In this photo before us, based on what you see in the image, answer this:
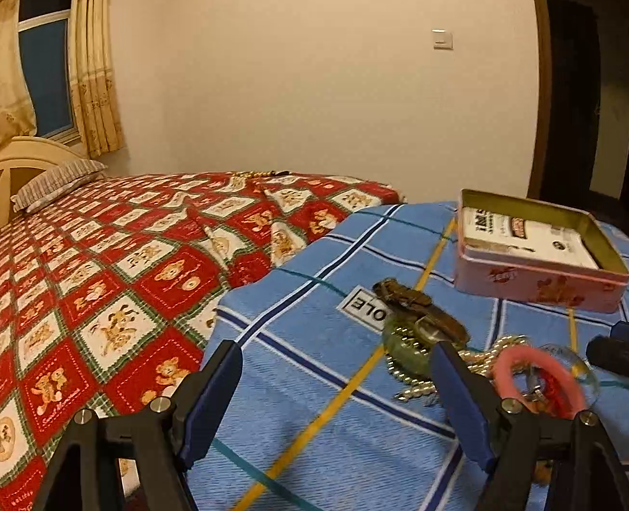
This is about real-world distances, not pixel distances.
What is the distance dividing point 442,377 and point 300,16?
5.507 feet

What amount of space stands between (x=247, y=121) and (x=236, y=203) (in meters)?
1.39

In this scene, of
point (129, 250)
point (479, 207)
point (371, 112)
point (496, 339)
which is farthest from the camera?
point (371, 112)

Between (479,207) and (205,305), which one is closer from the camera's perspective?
(205,305)

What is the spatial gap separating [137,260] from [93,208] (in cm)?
60.9

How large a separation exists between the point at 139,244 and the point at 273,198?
0.23m

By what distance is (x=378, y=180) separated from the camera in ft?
4.83

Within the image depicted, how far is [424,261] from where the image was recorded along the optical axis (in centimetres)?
29.4

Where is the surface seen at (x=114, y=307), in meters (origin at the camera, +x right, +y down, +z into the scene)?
(-0.222, 0.054, 0.268)

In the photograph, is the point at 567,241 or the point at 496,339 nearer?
the point at 496,339

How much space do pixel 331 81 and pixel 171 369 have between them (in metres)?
1.47

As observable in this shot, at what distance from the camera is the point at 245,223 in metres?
0.41

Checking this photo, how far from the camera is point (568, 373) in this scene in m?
0.13

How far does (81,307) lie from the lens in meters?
0.27

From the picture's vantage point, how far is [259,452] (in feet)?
0.44

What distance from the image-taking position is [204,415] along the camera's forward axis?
73 mm

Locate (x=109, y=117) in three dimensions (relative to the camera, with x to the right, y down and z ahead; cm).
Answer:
(-140.1, -94.1, 148.3)

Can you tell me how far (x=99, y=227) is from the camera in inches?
22.14

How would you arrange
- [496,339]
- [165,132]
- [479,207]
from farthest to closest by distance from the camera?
[165,132], [479,207], [496,339]

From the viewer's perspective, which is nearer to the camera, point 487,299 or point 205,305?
point 487,299

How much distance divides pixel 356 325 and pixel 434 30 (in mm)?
1378

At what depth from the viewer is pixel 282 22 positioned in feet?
4.00

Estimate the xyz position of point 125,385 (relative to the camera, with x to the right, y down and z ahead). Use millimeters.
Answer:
(-160, 106, 192)
